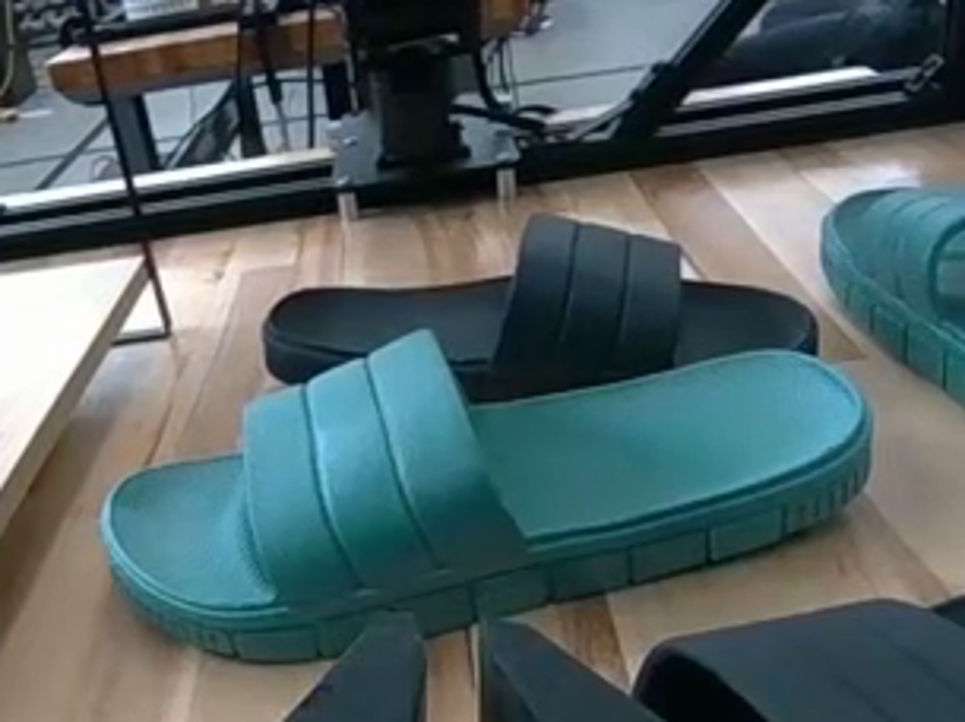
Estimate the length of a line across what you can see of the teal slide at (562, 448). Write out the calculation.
True size: about 25.1 cm
Endpoints: (111, 560), (843, 380)
Size in the image = sqrt((843 - 111)^2 + (560 - 380)^2) = 754 px
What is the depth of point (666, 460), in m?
0.332
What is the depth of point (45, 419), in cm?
39.9
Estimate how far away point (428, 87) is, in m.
0.676
